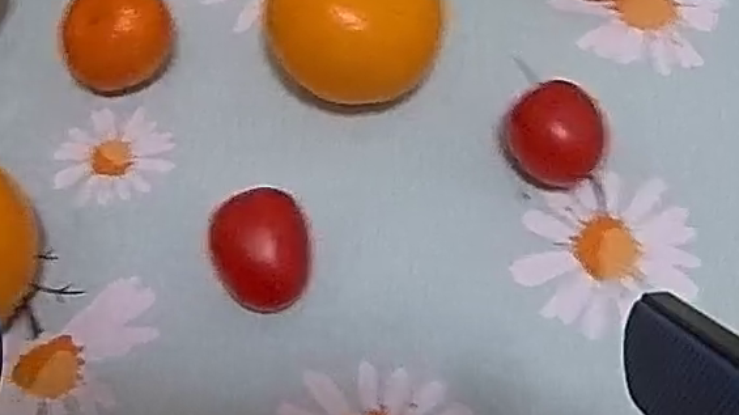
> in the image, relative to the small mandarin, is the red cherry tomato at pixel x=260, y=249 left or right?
right
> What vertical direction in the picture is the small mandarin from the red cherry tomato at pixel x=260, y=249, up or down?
up
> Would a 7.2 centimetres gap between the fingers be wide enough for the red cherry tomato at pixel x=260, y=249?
yes
